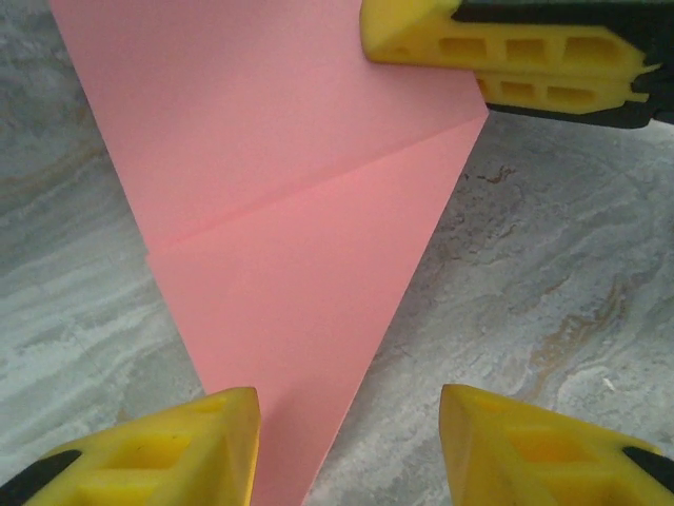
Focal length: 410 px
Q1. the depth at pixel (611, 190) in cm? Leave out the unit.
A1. 16.7

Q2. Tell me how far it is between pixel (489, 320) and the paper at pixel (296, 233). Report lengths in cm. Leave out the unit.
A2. 8.3

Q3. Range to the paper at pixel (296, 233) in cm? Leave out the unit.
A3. 11.1

